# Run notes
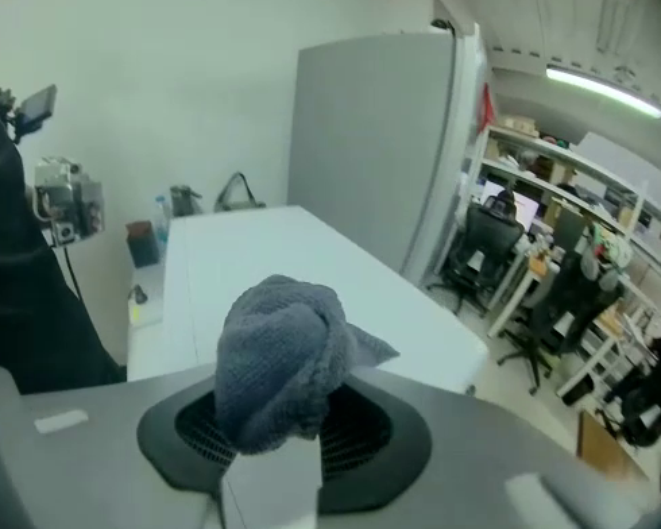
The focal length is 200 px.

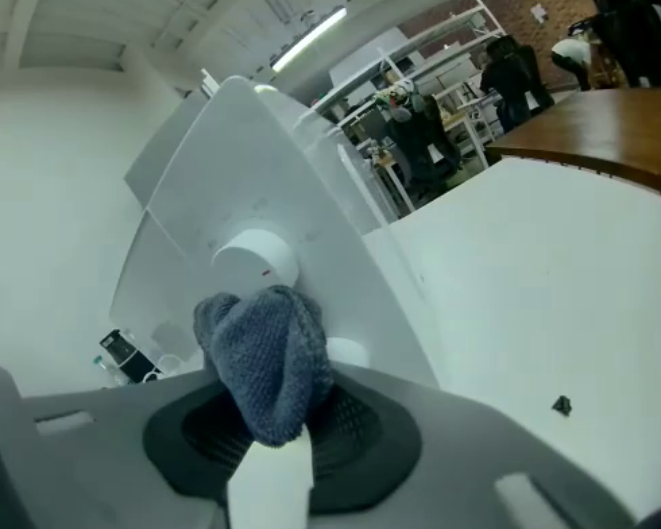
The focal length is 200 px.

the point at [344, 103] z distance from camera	2608 mm.
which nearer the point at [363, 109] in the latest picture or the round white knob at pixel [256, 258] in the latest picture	The round white knob at pixel [256, 258] in the latest picture.
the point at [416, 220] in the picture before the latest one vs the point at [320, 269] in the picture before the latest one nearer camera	The point at [320, 269] in the picture before the latest one.
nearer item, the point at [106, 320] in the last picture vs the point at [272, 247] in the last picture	The point at [272, 247] in the last picture.
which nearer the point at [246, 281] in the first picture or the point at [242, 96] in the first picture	The point at [246, 281] in the first picture.
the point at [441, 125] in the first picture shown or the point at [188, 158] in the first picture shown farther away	The point at [188, 158] in the first picture shown.
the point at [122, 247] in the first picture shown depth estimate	518 mm.
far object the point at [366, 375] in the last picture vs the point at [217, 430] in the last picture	The point at [366, 375] in the last picture.
